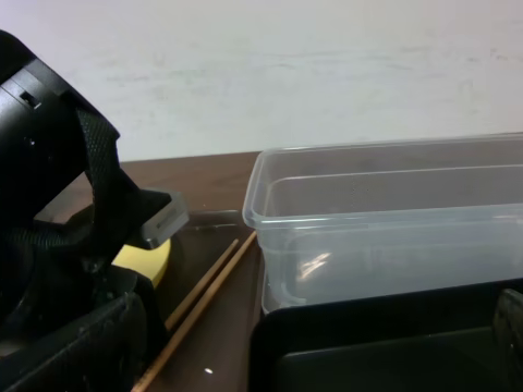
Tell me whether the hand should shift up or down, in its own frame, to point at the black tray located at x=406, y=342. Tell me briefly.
Shift down.
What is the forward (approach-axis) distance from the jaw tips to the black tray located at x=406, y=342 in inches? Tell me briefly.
Still 5.0 inches.
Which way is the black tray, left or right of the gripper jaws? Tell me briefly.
I'm going with right.
